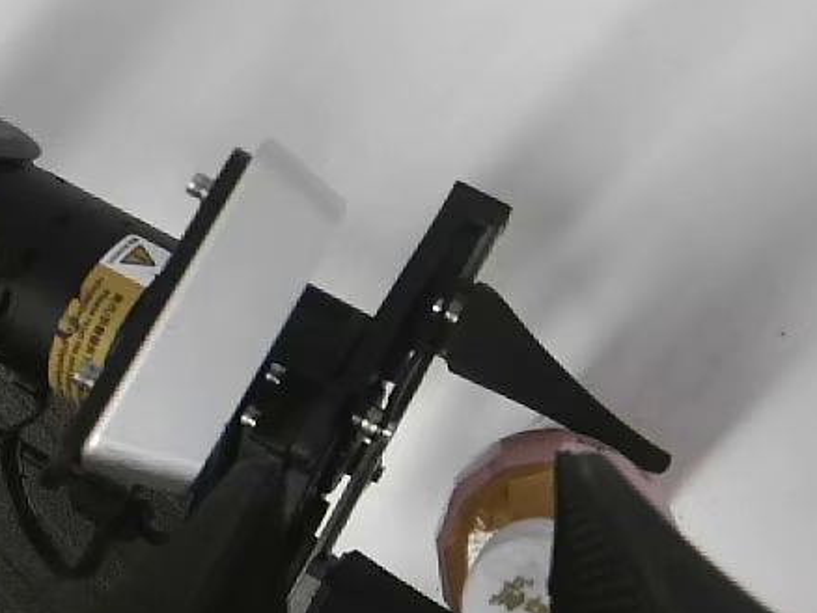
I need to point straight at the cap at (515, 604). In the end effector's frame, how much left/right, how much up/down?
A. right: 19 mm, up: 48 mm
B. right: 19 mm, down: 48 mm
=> B
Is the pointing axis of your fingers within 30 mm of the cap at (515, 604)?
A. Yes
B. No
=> B
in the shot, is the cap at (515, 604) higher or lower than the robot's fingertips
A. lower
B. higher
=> A
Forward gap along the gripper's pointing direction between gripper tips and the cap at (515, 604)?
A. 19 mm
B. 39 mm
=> B
